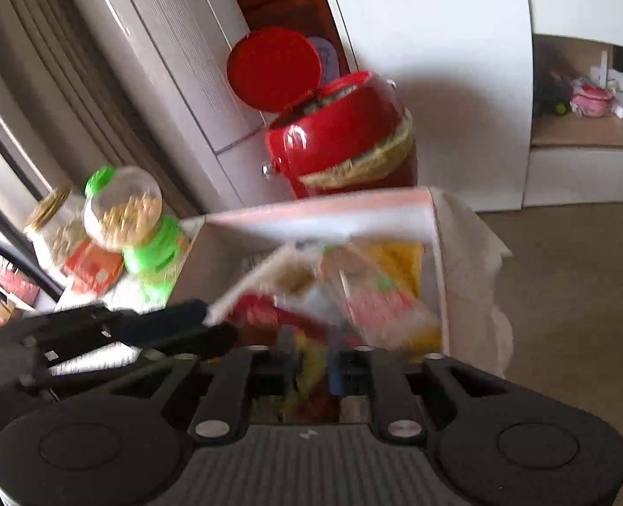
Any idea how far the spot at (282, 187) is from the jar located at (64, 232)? 56.4 centimetres
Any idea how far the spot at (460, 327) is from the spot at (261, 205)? 67.9 centimetres
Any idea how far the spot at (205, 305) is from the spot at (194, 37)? 58.4 centimetres
